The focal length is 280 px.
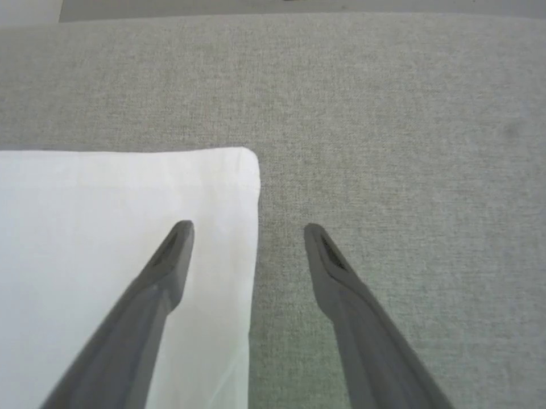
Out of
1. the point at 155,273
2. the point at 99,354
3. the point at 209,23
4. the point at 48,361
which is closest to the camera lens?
the point at 99,354

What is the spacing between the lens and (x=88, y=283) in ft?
0.34

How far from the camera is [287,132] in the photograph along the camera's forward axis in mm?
128

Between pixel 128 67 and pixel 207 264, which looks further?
pixel 128 67

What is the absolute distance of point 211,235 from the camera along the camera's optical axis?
110 mm

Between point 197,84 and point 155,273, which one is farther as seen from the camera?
point 197,84

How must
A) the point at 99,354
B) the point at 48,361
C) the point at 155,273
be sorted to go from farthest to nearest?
the point at 48,361 → the point at 155,273 → the point at 99,354

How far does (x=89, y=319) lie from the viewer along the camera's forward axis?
101 millimetres

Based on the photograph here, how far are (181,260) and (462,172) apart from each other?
123 mm

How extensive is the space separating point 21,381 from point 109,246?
62mm

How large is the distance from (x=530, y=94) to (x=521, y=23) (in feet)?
0.18

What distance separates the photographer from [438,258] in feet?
0.39

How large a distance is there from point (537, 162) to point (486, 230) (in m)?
0.04

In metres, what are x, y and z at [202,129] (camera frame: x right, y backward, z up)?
(-0.032, -0.126, 0.035)

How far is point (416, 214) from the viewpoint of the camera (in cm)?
12.3

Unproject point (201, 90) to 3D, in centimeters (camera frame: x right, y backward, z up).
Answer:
(-3.5, -13.3, 5.6)

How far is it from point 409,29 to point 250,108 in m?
0.10

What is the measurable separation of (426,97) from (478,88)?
28 mm

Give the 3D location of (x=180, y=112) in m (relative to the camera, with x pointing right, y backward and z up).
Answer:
(-0.044, -0.128, 0.043)

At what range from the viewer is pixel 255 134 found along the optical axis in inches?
4.97

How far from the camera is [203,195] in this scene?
0.374 feet

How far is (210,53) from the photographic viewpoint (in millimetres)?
141
